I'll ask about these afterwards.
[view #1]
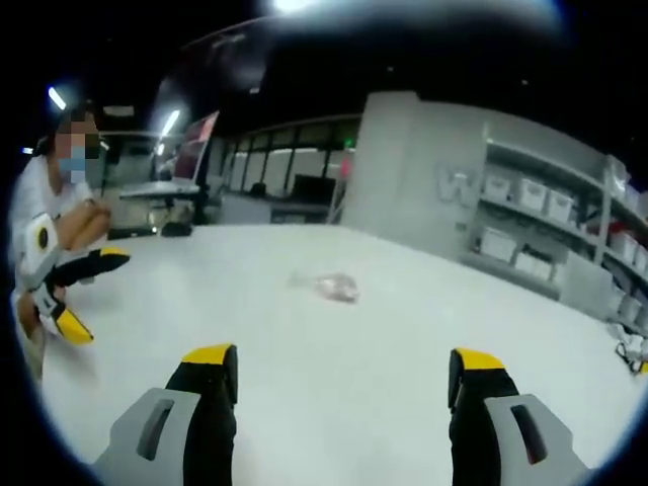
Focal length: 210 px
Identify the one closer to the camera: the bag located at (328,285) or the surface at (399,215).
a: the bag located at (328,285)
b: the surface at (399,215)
a
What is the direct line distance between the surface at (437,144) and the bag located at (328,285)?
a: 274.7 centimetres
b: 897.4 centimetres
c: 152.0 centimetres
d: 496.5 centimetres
a
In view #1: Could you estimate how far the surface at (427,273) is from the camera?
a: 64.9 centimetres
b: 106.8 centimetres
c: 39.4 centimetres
a
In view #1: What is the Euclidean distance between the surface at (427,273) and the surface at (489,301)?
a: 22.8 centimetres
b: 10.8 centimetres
a
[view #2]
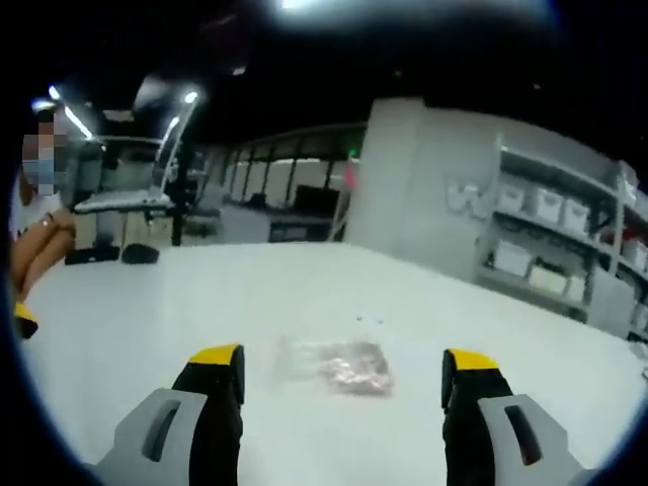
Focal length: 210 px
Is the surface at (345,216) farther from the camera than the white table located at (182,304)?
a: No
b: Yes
b
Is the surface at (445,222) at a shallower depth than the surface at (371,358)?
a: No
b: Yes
a
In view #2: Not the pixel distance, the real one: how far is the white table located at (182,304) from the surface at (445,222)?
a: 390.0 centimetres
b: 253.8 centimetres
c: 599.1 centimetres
b
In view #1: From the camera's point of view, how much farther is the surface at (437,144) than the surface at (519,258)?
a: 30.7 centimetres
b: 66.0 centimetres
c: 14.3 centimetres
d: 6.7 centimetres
b
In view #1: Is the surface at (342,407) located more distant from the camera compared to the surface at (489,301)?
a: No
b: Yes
a
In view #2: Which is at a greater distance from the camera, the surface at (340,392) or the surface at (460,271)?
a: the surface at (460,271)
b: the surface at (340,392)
a
